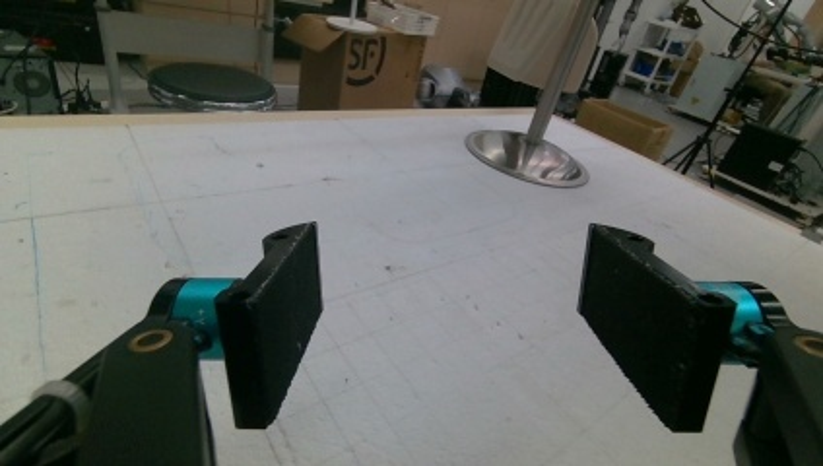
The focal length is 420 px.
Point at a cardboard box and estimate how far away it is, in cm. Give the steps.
Position in the image: (358, 68)
Edge pixels: (301, 62), (420, 62)
Size in the image = 420 - 301 = 119 px
Real size: about 54.7 cm
Depth = focal length * real size / size in the image = 420 * 54.7 / 119 = 193.1 cm
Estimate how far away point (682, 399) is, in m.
0.071
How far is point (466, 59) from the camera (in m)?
3.187
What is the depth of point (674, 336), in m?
0.072
